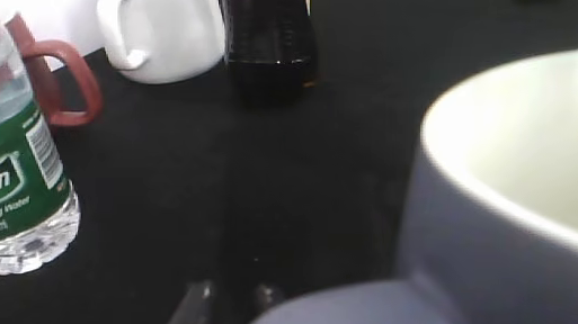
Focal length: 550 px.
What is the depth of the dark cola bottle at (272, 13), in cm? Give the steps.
Real size ~ 5.4 cm
Edge pixels: (223, 17), (308, 11)
Size in pixels = sqrt((308 - 223)**2 + (17 - 11)**2) = 85 px
Distance from the camera = focal length * real size / size in pixels = 550 * 5.4 / 85 = 34.9 cm
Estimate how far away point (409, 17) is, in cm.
43.8
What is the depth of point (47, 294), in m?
0.251
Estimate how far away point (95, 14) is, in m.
0.498
